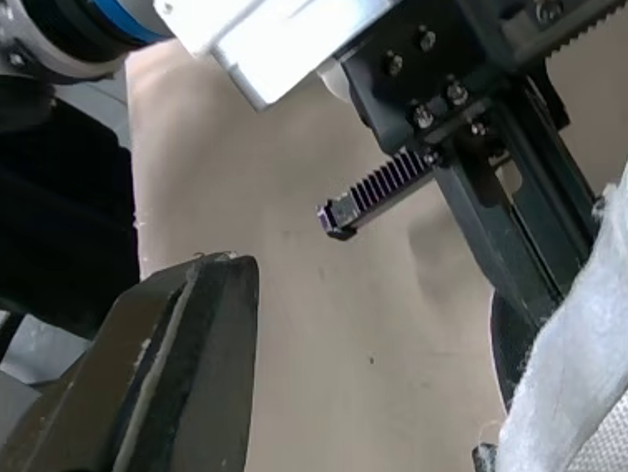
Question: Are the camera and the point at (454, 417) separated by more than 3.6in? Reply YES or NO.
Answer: YES

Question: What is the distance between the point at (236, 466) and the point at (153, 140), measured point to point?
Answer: 11.1in

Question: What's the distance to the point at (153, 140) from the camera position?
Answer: 13.5in

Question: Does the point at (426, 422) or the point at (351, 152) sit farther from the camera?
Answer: the point at (351, 152)

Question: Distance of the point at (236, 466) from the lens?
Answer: 3.2in

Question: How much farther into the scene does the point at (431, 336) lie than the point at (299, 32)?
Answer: 3.6in

